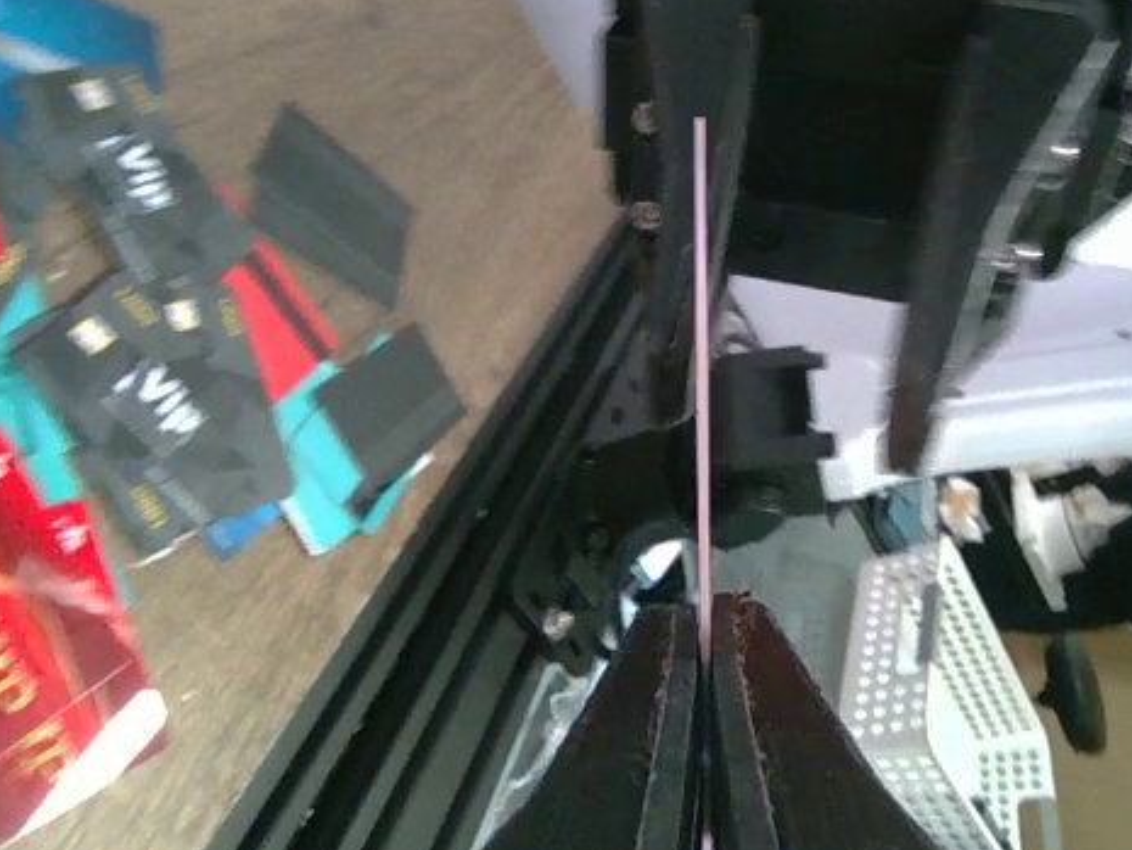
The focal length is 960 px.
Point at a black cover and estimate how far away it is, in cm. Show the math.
Location: (317, 198)
Edge pixels: (259, 154), (404, 253)
Apparent size = sqrt((404 - 259)**2 + (253 - 154)**2) = 176 px
Real size ~ 8.4 cm
Depth = focal length * real size / apparent size = 960 * 8.4 / 176 = 45.8 cm
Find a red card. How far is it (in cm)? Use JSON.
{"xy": [37, 702], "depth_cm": 27.8}
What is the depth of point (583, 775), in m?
0.061
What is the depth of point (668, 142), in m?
0.143
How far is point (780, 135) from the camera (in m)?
0.187
